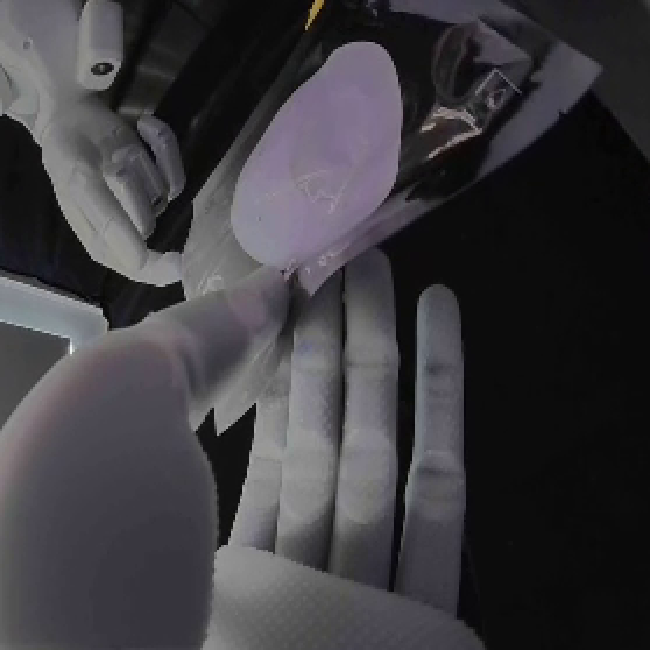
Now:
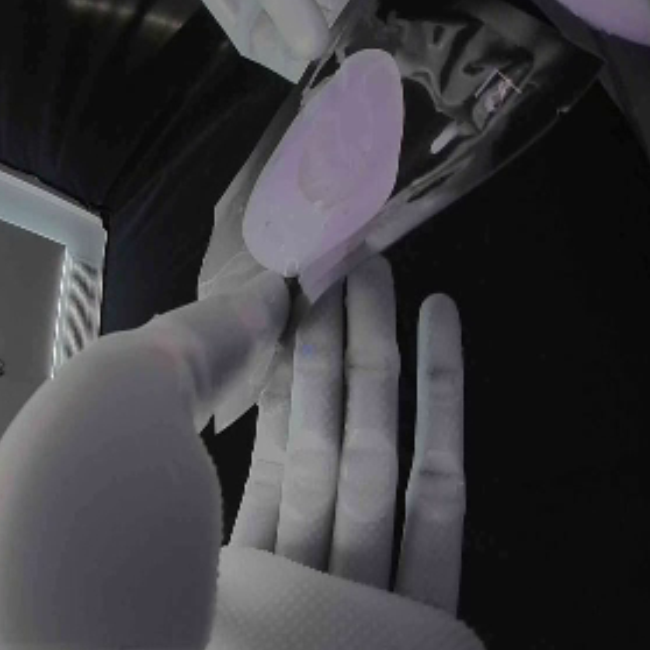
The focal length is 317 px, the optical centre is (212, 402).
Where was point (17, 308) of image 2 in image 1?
hidden
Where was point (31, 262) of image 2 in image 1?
[38, 360]
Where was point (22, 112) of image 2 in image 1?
[16, 220]
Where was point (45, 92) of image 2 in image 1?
[35, 199]
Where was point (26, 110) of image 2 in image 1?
[20, 218]
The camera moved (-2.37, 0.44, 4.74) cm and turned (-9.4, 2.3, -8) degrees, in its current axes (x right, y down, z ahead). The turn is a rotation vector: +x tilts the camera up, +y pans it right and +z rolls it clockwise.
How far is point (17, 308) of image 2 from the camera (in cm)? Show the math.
Same point in image 1: hidden, so can't triangulate
Depth ≈ 116.9 cm
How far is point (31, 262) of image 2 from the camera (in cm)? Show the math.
Same point in image 1: (38, 360)
Lens distortion: too large to triangulate
Depth ≈ 121.6 cm
